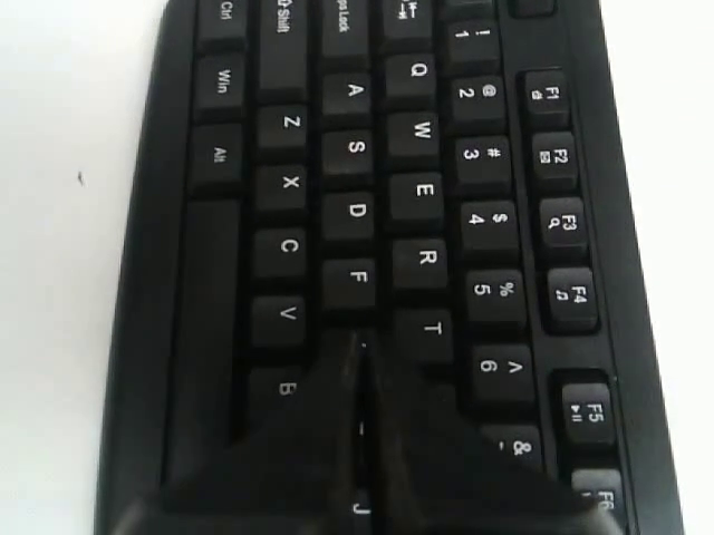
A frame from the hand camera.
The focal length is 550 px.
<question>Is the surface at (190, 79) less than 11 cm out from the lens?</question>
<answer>no</answer>
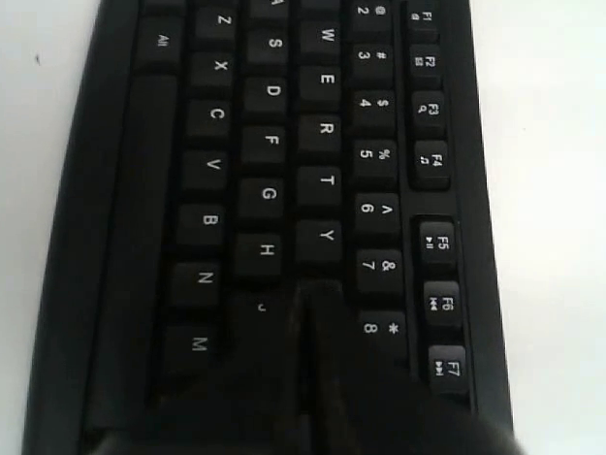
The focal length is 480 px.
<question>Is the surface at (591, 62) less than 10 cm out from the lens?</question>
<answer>no</answer>
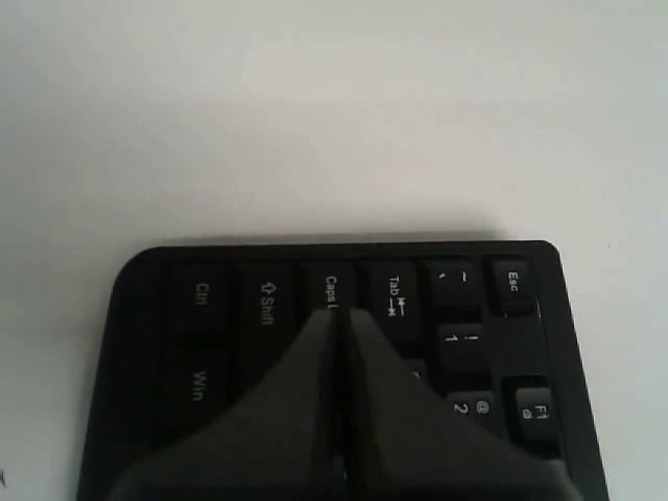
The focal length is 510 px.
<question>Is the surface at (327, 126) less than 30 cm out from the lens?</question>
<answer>yes</answer>
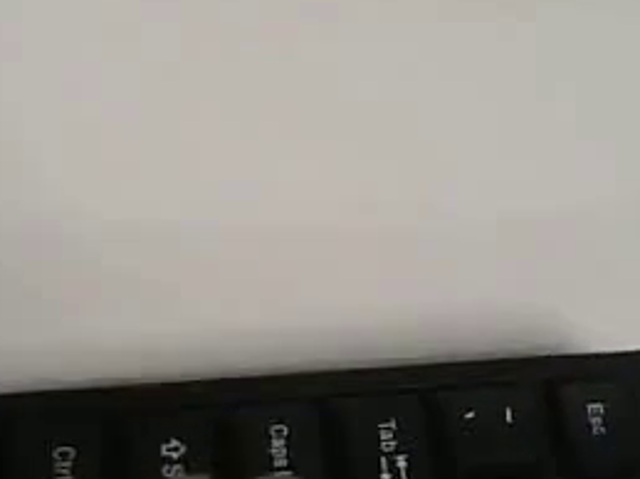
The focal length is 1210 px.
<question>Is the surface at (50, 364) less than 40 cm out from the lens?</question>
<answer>yes</answer>
